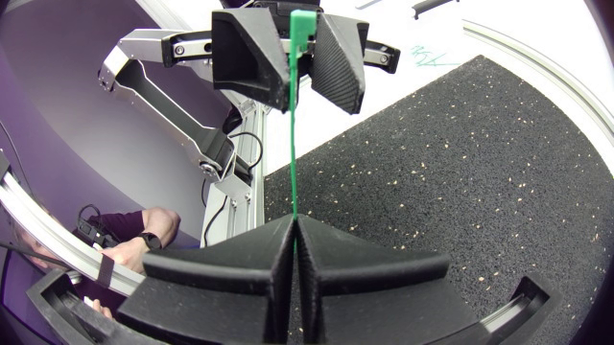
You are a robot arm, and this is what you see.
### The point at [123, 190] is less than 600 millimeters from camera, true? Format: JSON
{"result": false}

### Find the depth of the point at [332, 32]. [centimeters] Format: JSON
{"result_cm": 8.9}

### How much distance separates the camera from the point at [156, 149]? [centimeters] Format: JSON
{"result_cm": 136.2}

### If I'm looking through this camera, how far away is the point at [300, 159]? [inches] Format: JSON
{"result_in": 18.0}

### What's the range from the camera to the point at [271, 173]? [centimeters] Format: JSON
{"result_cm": 48.5}

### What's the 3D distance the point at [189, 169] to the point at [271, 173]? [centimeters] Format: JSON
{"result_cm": 138.6}

